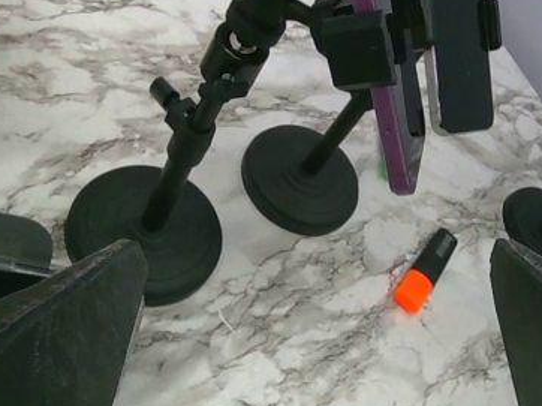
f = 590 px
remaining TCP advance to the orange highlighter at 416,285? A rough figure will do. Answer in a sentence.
The fingertips would draw level with the orange highlighter at 416,285 after a forward move of 18 centimetres.
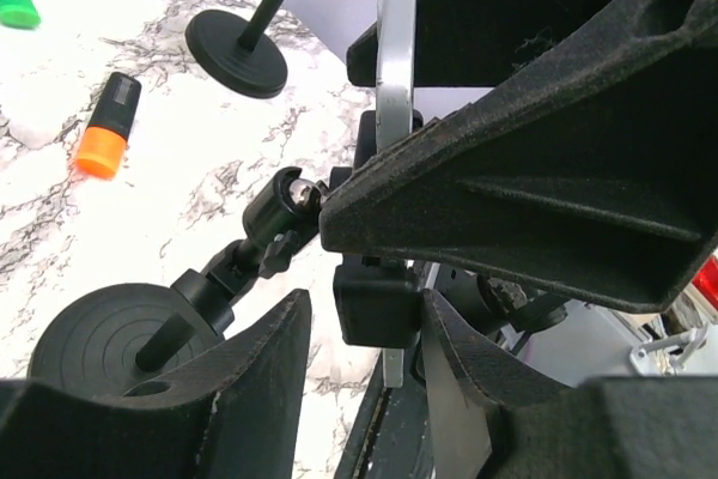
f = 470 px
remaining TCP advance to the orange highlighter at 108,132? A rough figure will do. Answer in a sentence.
The fingertips would draw level with the orange highlighter at 108,132 after a forward move of 20 centimetres.
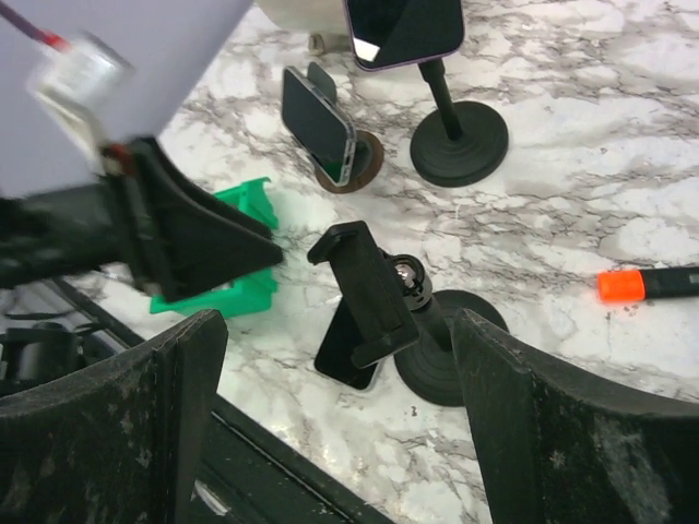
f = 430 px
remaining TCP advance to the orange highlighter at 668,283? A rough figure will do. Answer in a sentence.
The fingertips would draw level with the orange highlighter at 668,283 after a forward move of 14 centimetres.
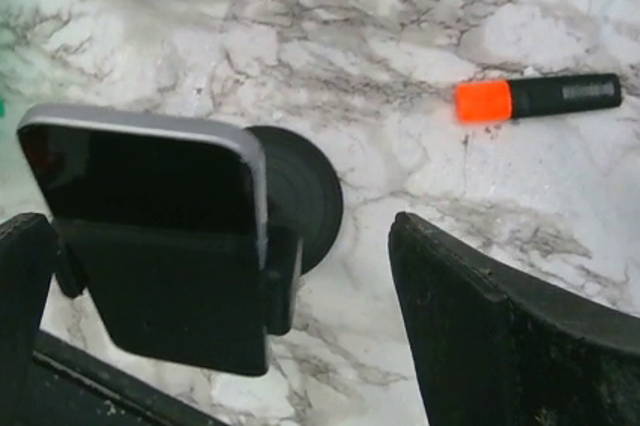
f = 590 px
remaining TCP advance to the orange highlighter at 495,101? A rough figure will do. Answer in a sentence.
The fingertips would draw level with the orange highlighter at 495,101 after a forward move of 20 centimetres.
